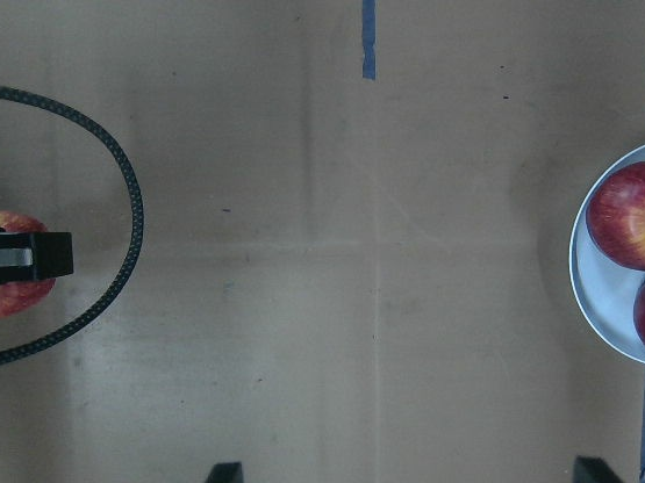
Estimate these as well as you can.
Operator: Before grasping, in my camera's picture, do I need to go up or down to point straight at the plate at column 603, row 285?
Robot: up
Operator: Approach-axis distance from fingertips to the plate at column 603, row 285, please. Report lengths in centimeters. No need to be exact. Digits only.
Robot: 28
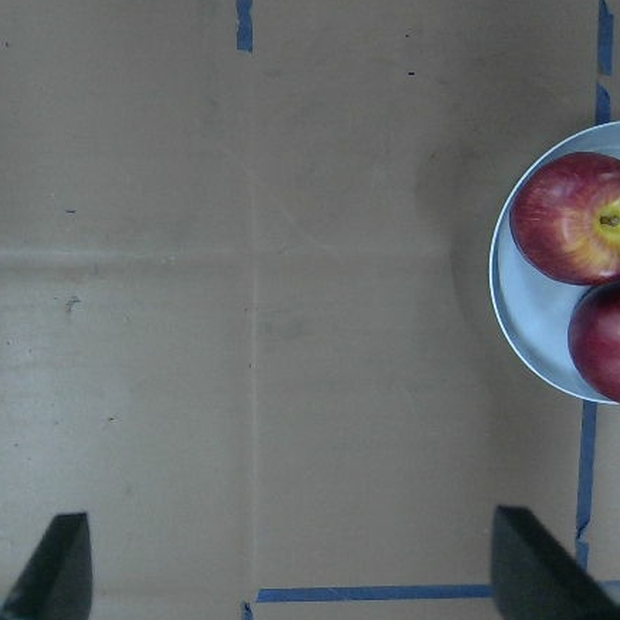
Operator: Before grasping, in my camera's picture, do I need to go up or down to point straight at the plate at column 534, row 305?
Robot: up
Operator: Approach-axis distance from fingertips to the plate at column 534, row 305, please. Report lengths in centimeters. No need to be exact. Digits only.
Robot: 28
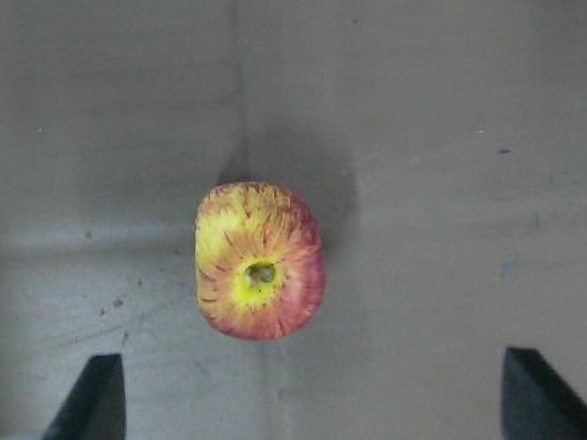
Operator: Approach-axis distance from fingertips to the yellow-streaked apple at column 258, row 250, please. Report lengths in centimeters. No need to be exact. Digits only.
Robot: 9
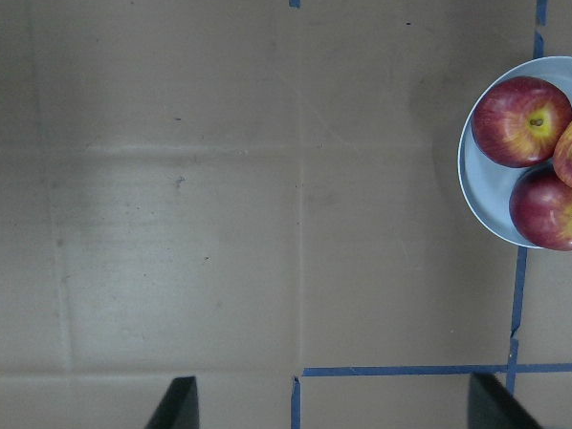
Operator: Approach-axis distance from fingertips to the plate at column 488, row 182, please. Report lengths in centimeters. No need to be exact. Digits only.
Robot: 29
